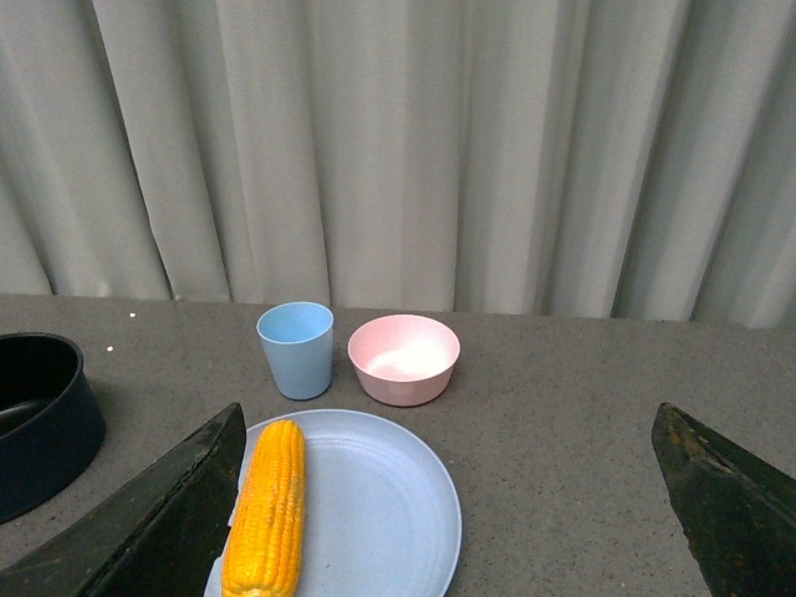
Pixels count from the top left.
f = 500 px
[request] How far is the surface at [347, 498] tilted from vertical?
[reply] Approximately 89 degrees
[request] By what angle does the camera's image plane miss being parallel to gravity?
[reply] Approximately 30 degrees
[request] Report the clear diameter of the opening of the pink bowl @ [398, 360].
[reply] Approximately 11 centimetres
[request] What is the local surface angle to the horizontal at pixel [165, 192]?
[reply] Approximately 84 degrees
